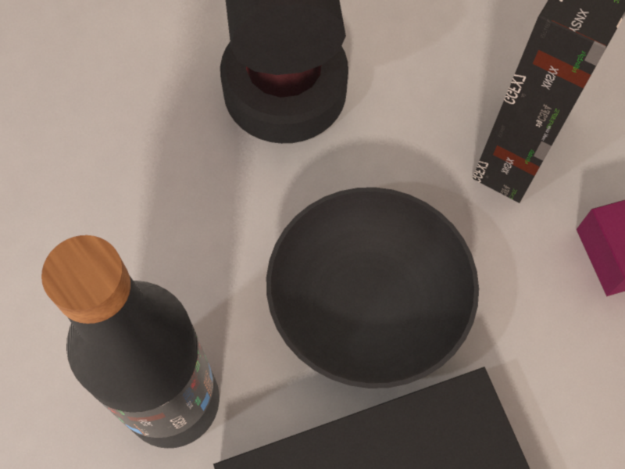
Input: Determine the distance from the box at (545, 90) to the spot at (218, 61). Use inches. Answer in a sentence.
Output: It comes to 10.3 inches.
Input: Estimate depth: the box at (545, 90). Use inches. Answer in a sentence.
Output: It's 18.3 inches away.
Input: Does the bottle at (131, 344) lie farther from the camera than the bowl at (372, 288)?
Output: Nope
